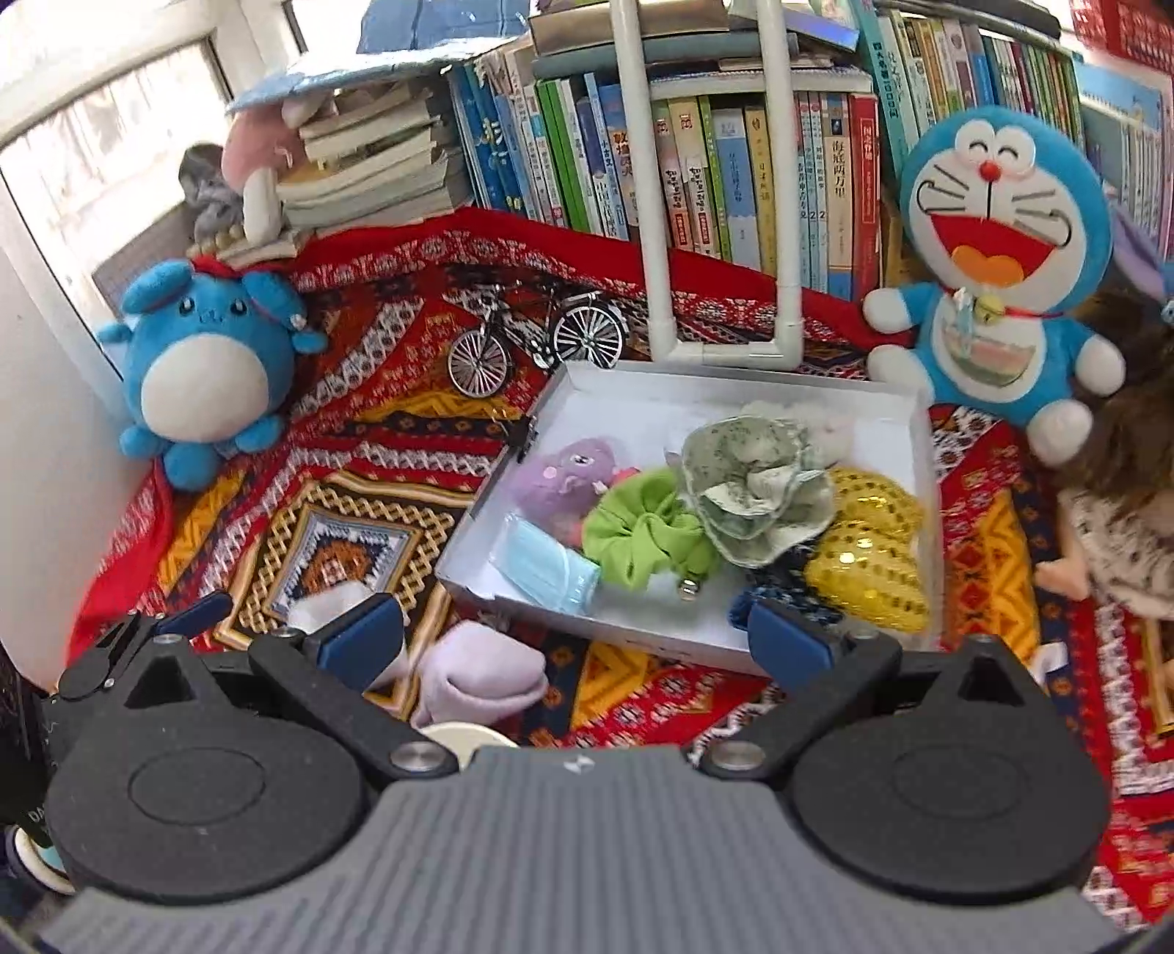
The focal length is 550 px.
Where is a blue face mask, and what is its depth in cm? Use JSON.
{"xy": [546, 561], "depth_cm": 33.3}
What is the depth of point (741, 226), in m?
0.453
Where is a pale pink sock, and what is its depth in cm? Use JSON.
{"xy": [477, 679], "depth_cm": 27.3}
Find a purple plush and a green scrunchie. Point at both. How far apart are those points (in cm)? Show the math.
Purple plush: pixel (560, 480), depth ~ 35.0 cm
Green scrunchie: pixel (646, 540), depth ~ 29.7 cm
Gap across the image ~ 5.8 cm
Depth gap = 35.0 - 29.7 = 5.3 cm
Distance = sqrt(gap across the image**2 + depth gap**2) = sqrt(5.8**2 + 5.3**2) = 7.9 cm
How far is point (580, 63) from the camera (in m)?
0.355
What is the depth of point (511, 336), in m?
0.510
